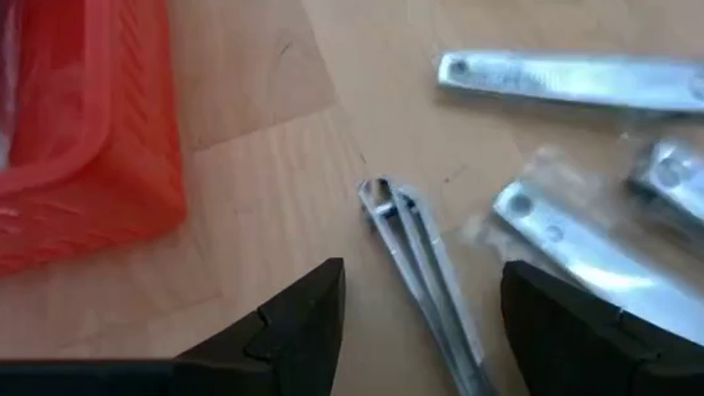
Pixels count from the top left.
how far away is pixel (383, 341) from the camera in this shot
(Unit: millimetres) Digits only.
108

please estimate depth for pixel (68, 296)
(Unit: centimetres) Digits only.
12

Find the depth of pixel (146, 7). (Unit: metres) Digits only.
0.13

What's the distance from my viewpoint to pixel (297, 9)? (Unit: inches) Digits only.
6

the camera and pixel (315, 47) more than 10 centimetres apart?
Yes.

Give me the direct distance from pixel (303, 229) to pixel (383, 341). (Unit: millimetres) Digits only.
37

